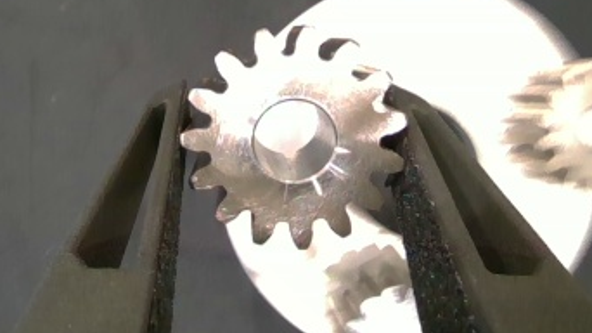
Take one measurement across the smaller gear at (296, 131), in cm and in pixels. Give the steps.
Actual size: about 3.9 cm
Opposite edges: (218, 219), (357, 64)
Apparent size = sqrt((357 - 218)^2 + (219 - 64)^2) = 208 px
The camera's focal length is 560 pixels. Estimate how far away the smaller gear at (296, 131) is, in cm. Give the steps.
Depth = focal length * actual size / apparent size = 560 * 3.9 / 208 = 10.5 cm
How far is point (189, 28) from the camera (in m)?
0.208
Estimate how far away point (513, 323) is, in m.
0.070
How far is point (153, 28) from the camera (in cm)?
20.7
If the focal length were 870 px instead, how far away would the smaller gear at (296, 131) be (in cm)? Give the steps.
Depth = focal length * actual size / apparent size = 870 * 3.9 / 208 = 16.3 cm
